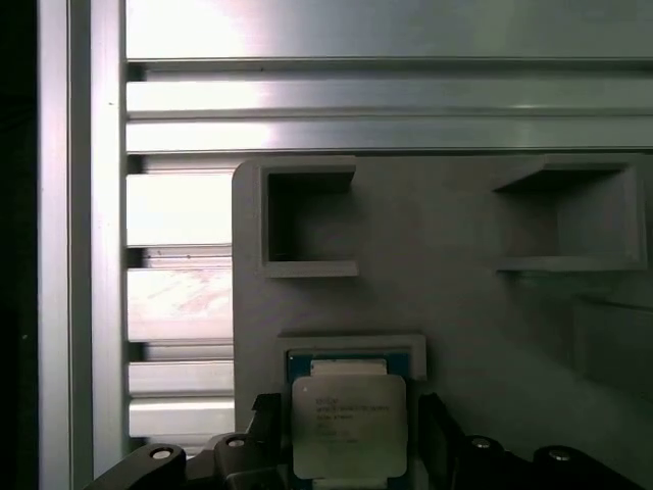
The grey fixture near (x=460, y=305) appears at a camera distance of 7 in.
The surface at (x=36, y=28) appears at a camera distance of 7 in.
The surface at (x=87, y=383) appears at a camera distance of 7 in.
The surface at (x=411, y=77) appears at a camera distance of 7 in.
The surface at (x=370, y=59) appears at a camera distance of 7 in.
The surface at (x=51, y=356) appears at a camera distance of 7 in.
